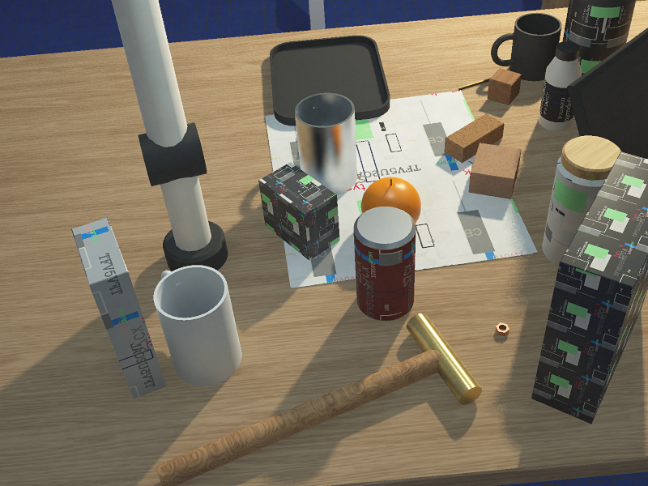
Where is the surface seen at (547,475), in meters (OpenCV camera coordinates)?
(0.216, 0.225, 0.773)

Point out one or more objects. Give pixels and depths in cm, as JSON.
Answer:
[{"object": "can", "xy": [385, 262], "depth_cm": 83.4}]

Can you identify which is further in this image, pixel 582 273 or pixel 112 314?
pixel 112 314

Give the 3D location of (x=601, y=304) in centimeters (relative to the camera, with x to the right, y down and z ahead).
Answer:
(23.8, 5.2, 68.3)

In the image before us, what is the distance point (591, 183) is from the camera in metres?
0.847

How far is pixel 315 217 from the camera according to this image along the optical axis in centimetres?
94.3

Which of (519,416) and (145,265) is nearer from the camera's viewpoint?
(519,416)

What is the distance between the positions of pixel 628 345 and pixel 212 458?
456mm

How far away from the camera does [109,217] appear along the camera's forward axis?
1.062 m

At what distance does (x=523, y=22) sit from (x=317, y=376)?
0.688 m

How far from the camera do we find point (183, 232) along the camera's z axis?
934mm

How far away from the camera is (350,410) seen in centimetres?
81.2

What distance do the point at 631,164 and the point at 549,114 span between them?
14.84 inches

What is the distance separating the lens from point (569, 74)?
1.076m

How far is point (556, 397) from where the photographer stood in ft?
2.609

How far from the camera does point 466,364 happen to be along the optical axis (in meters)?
0.855

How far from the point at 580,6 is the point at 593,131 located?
0.880 ft
